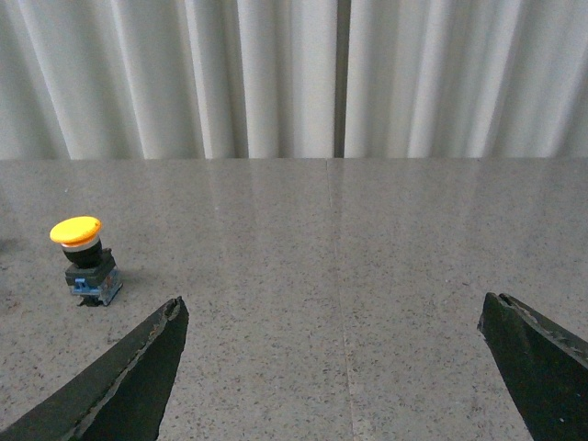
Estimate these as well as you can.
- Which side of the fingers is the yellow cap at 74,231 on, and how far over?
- Left 190 mm
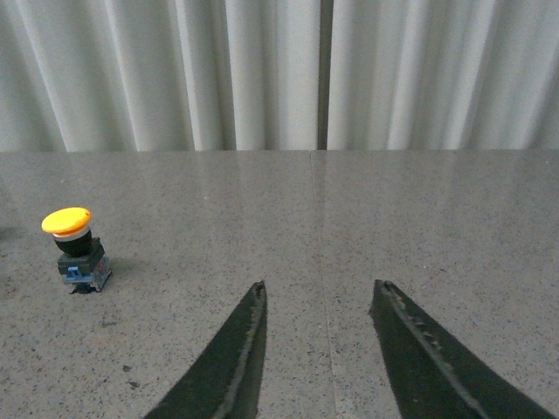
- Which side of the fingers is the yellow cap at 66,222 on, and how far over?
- Left 192 mm
